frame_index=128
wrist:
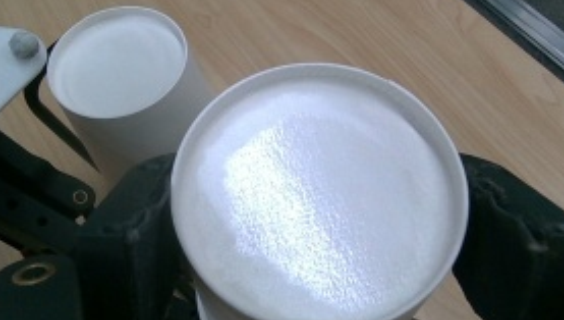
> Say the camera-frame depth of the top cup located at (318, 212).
8.2 cm
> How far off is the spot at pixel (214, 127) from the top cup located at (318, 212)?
2.7 cm
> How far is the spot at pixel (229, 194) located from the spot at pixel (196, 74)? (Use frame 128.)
11.0 cm
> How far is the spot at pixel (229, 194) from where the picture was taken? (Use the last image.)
8.3 cm
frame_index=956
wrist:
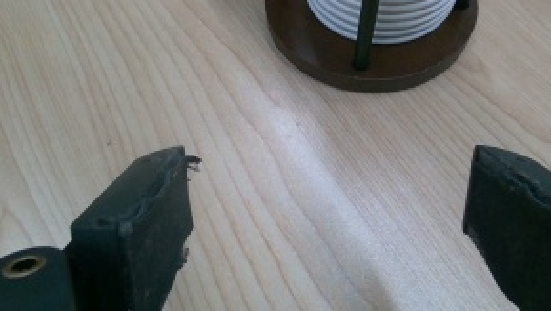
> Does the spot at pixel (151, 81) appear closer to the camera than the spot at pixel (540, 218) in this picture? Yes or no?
No
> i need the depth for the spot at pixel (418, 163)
17.6 cm
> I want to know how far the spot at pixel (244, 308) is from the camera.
15.6 cm
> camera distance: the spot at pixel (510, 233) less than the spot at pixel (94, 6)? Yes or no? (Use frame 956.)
Yes
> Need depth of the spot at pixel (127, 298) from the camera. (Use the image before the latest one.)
6.9 cm
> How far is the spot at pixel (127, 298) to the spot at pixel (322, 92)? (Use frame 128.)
5.3 cm
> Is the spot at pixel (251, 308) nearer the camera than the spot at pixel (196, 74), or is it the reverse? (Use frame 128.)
The spot at pixel (251, 308)
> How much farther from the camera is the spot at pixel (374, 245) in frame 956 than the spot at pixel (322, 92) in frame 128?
7.2 cm
